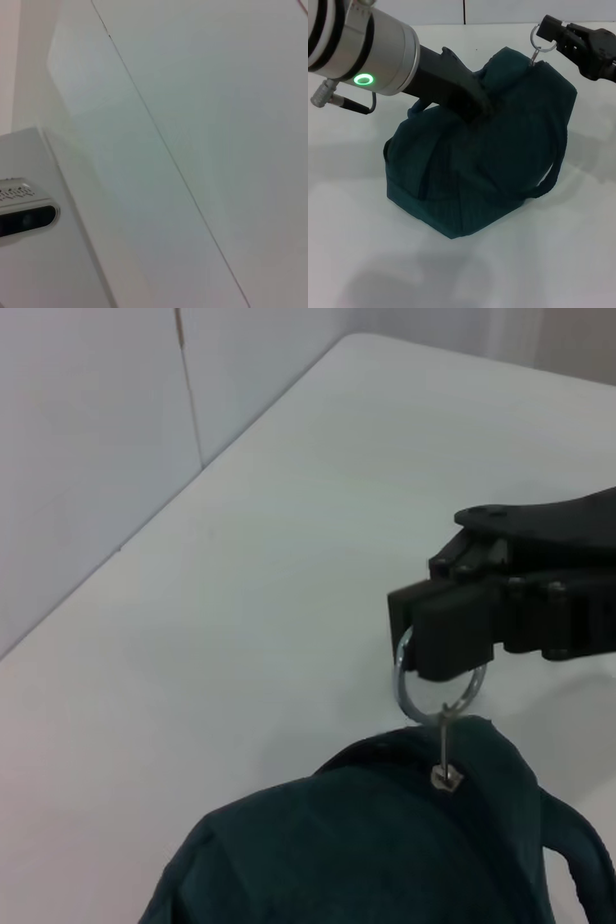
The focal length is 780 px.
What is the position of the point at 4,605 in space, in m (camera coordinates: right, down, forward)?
(-0.183, -0.006, 0.484)

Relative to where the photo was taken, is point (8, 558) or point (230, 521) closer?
point (8, 558)

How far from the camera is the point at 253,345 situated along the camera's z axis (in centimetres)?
62.1

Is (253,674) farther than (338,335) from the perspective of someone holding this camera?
No

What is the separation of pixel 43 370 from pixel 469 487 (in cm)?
31.9

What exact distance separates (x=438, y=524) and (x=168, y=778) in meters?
0.27

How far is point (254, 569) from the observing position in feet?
1.80

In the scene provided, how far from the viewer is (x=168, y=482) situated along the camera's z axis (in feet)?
1.93

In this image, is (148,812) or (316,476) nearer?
(148,812)

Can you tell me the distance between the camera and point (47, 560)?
50.2 cm

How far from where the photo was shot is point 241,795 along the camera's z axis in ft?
1.40

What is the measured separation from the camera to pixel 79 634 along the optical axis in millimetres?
510

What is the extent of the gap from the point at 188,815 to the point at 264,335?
0.39 meters

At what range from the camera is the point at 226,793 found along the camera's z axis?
428mm

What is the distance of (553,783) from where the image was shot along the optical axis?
0.42 metres

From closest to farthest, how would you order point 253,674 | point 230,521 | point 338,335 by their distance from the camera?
point 253,674 < point 230,521 < point 338,335

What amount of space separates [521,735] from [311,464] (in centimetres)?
29.0

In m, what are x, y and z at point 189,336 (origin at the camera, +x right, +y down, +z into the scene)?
(-0.081, -0.191, 0.543)

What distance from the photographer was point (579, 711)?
0.46m

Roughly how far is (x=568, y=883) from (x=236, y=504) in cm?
35.6

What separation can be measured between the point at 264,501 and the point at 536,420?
0.827ft

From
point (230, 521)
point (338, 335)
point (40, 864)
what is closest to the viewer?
point (40, 864)

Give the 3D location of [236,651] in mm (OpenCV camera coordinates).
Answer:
(-45, 22, 498)
